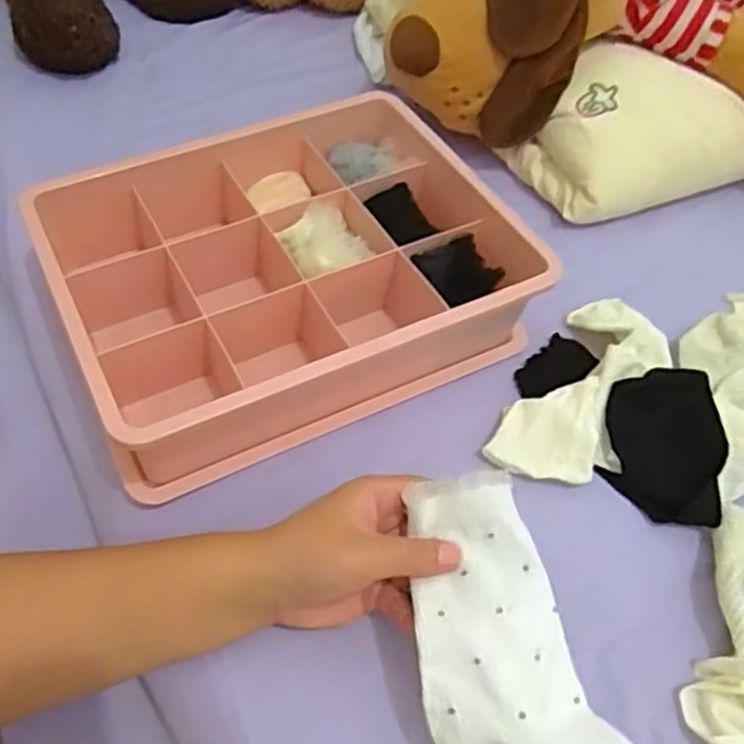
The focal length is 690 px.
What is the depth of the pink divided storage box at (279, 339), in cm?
47.9
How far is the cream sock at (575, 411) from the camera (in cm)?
45.1
